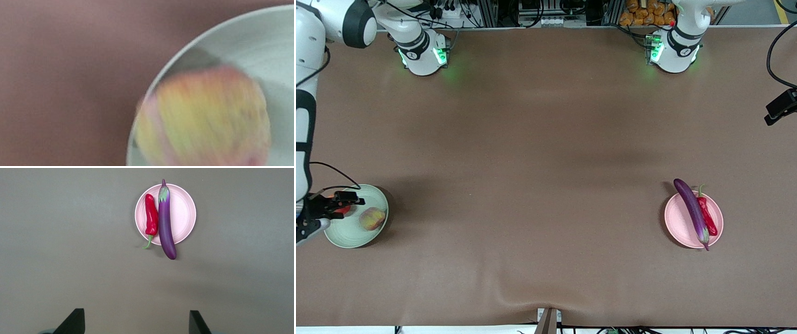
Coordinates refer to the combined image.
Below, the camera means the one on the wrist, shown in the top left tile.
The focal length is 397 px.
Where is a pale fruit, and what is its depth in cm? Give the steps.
Pixel: (203, 128)
Opposite edges: (134, 143), (268, 117)
Size in the image = sqrt((268 - 134)**2 + (143 - 117)**2) = 136 px
Physical size ~ 8.0 cm
Depth = focal length * physical size / size in the image = 397 * 8.0 / 136 = 23.4 cm
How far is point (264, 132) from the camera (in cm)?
21.6
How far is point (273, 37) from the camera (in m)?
0.24
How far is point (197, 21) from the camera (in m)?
0.27
